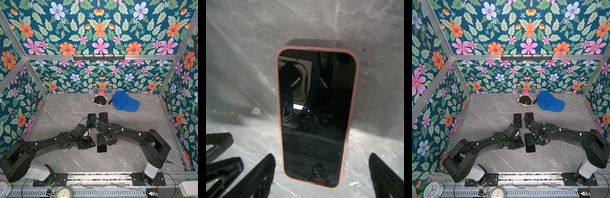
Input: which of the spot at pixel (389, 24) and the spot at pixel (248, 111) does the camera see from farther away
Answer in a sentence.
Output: Depth comparison of the spot at pixel (389, 24) and the spot at pixel (248, 111): the farther is the spot at pixel (248, 111).
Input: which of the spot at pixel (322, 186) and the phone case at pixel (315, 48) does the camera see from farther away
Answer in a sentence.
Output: Depth comparison of the spot at pixel (322, 186) and the phone case at pixel (315, 48): the farther is the spot at pixel (322, 186).
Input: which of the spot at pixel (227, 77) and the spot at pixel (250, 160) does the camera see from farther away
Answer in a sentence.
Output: Depth comparison of the spot at pixel (227, 77) and the spot at pixel (250, 160): the farther is the spot at pixel (250, 160).
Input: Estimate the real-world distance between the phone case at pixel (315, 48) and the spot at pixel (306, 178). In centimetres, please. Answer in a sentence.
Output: The real-world distance between the phone case at pixel (315, 48) and the spot at pixel (306, 178) is approximately 14.8 centimetres.
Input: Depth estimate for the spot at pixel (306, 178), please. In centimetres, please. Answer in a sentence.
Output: From the lens, the spot at pixel (306, 178) is about 14.8 centimetres away.
